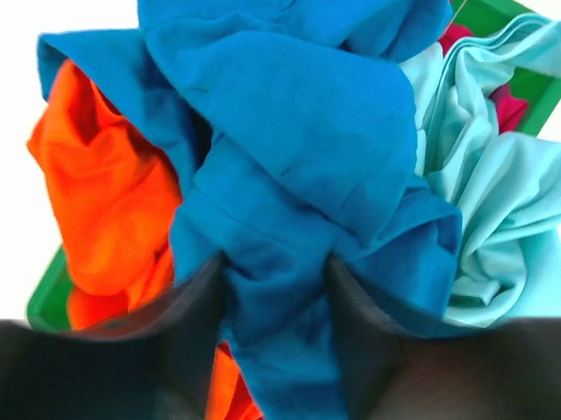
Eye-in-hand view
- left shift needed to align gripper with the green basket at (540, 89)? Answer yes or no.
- No
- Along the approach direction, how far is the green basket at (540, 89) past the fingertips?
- 128 millimeters more.
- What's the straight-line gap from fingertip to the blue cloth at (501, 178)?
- 126 millimeters from the fingertips.
